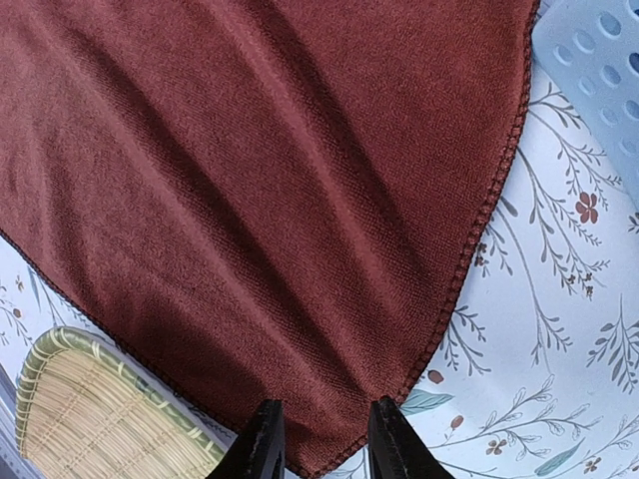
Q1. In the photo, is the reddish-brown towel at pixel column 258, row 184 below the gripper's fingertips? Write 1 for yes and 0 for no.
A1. 0.

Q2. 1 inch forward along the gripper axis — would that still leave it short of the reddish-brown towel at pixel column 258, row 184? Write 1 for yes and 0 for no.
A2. 1

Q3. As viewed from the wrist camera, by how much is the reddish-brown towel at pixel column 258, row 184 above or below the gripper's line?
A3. Up 1.9 inches.

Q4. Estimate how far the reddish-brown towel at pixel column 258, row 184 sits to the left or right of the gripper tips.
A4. Left 1.0 inches.

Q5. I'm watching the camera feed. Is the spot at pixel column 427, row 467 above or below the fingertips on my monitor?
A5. Below.

